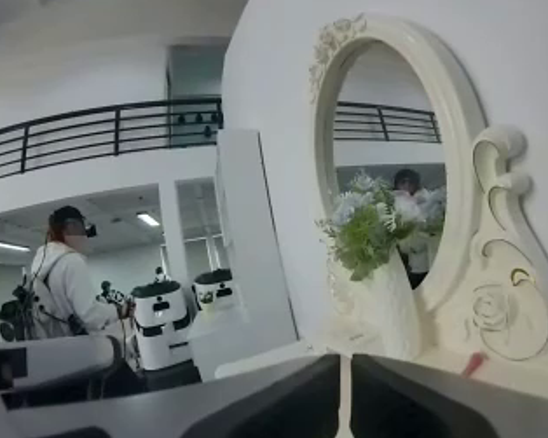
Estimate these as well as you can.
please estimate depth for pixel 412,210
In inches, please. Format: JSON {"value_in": 13.4}
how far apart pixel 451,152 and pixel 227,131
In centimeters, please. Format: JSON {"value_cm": 154.6}
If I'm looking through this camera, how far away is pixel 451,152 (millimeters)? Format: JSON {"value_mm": 306}
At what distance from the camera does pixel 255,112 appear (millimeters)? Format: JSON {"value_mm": 1742}
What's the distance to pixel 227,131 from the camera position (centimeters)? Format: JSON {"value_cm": 167.8}
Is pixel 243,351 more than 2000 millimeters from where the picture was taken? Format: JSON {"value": false}
